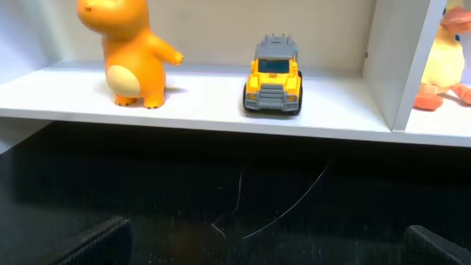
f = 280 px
**Is the toy near [271, 92] more than 4 centimetres wide, edge to edge?**
Yes

**What's the range from the camera to the toy near [271, 92]?**
28.6 centimetres, roughly.

